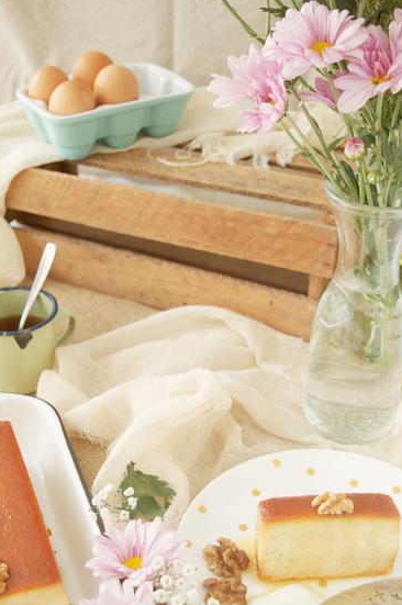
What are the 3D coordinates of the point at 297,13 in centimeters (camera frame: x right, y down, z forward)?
(8, -24, 75)

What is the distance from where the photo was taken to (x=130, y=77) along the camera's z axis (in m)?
1.36

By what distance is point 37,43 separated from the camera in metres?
1.83

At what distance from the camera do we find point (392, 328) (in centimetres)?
101

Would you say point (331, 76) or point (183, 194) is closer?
point (331, 76)

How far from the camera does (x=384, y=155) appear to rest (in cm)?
87

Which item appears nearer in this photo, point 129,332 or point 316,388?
point 316,388

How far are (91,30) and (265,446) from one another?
3.52 feet

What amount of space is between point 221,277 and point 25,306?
29cm

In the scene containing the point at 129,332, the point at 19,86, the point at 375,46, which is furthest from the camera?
the point at 19,86

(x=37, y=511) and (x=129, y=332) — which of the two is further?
(x=129, y=332)

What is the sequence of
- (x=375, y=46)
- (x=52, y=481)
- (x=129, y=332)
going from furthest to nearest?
(x=129, y=332) → (x=52, y=481) → (x=375, y=46)

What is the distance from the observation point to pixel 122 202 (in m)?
1.30

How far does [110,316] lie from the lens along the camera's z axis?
1349mm

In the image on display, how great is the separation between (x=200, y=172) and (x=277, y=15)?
0.47 metres

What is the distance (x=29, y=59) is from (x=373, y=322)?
3.72 feet

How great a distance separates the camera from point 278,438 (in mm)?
1088

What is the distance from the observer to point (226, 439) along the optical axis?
1066 millimetres

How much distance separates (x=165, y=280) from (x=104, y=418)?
0.32m

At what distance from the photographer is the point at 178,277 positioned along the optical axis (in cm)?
132

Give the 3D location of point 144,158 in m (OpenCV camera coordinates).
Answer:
(-0.09, -0.22, 1.39)

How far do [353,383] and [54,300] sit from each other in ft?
1.35

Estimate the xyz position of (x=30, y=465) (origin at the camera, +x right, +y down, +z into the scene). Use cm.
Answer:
(-20, 19, 102)
